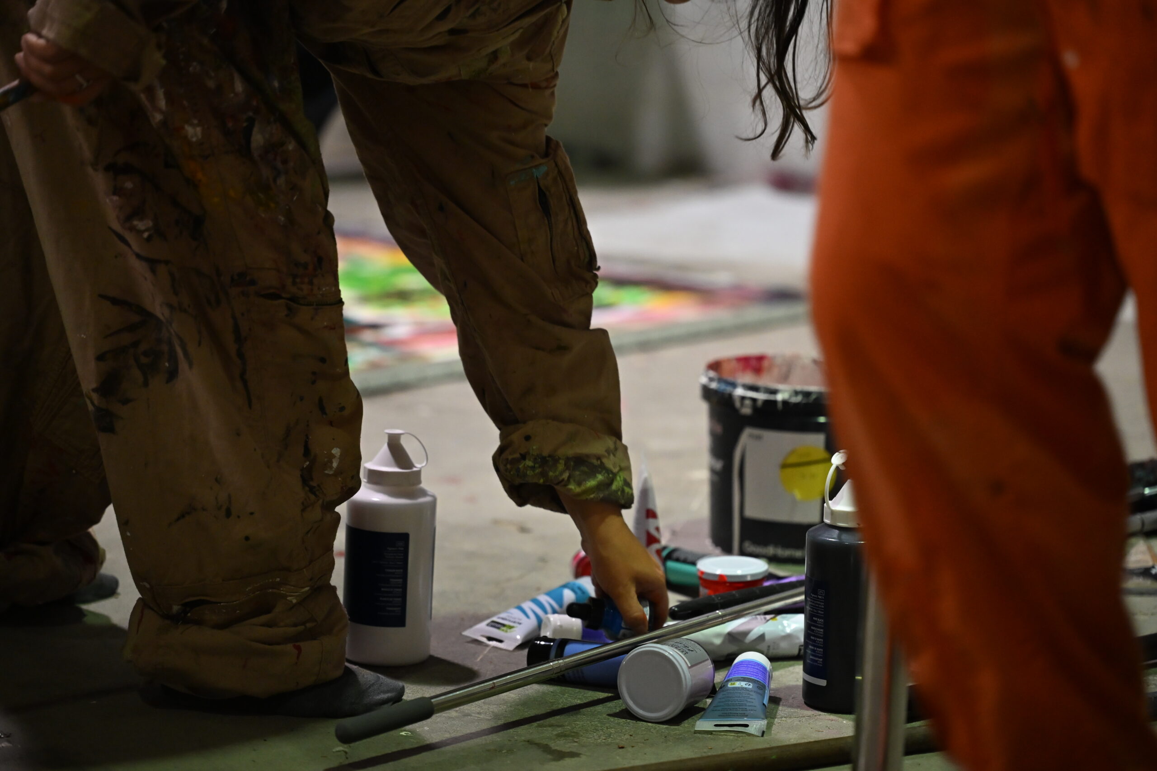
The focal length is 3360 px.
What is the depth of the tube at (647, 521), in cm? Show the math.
Opposite edges: (644, 459), (662, 570)
True size ≈ 11.8 cm
Apparent size = √((662 − 644)² + (570 − 459)²) = 112 px
Depth = focal length × true size ÷ apparent size = 3360 × 11.8 ÷ 112 = 354.0 cm
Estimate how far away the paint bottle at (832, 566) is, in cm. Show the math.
Opposite edges: (836, 452), (832, 711)
True size ≈ 24.6 cm
Apparent size = √((836 − 832)² + (711 − 452)²) = 259 px
Depth = focal length × true size ÷ apparent size = 3360 × 24.6 ÷ 259 = 319.1 cm
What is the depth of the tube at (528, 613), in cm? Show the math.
Opposite edges: (465, 635), (590, 577)
True size ≈ 14.2 cm
Apparent size = √((590 − 465)² + (635 − 577)²) = 138 px
Depth = focal length × true size ÷ apparent size = 3360 × 14.2 ÷ 138 = 345.7 cm
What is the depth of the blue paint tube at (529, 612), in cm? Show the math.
Opposite edges: (467, 636), (590, 579)
True size ≈ 14.0 cm
Apparent size = √((590 − 467)² + (636 − 579)²) = 136 px
Depth = focal length × true size ÷ apparent size = 3360 × 14.0 ÷ 136 = 345.9 cm
